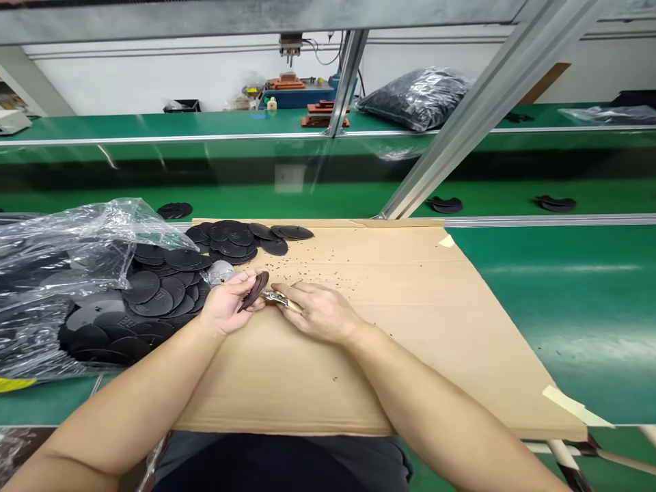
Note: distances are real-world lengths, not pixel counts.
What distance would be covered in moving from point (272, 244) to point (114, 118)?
264.4 cm

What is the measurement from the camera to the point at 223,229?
0.407m

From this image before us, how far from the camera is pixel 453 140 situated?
34.8cm

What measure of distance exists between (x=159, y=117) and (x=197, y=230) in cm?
228.3

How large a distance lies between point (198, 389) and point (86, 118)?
2.931m

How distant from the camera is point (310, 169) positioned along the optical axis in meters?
1.440

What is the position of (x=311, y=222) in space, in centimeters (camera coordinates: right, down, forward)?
(-3.9, -6.8, 48.6)

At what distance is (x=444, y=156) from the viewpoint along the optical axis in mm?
370

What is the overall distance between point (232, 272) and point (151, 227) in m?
0.188

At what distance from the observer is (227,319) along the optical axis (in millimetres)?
268

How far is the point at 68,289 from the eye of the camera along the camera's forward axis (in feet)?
0.644

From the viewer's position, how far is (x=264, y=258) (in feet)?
1.338

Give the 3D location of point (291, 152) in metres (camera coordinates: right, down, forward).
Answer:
(-0.280, -0.957, 1.635)

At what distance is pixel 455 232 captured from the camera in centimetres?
55.8

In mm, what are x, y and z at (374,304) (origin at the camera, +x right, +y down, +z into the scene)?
(72, 130, 397)

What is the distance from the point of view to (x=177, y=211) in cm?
44.6
